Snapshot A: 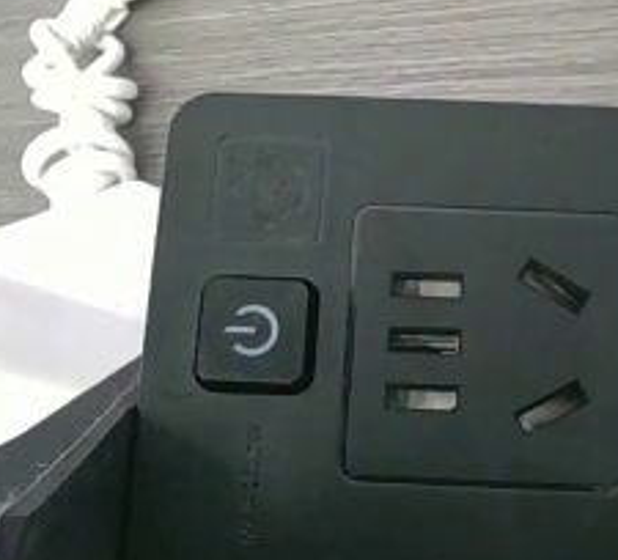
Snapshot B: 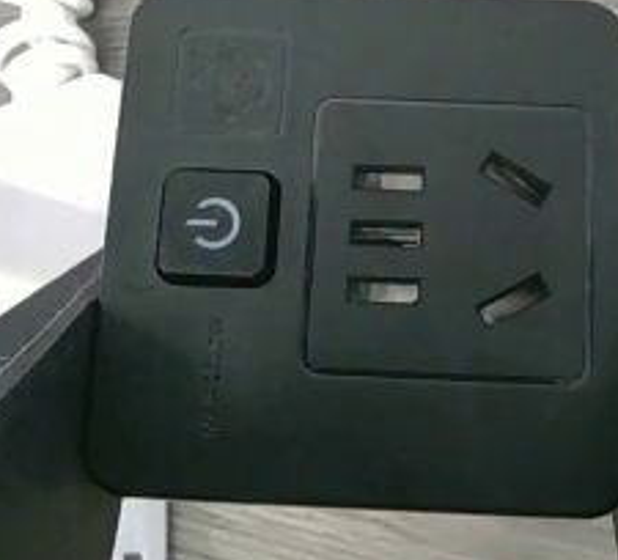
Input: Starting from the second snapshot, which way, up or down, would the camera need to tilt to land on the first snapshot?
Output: up
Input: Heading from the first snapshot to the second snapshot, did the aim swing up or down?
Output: down
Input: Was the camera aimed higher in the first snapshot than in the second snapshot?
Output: yes
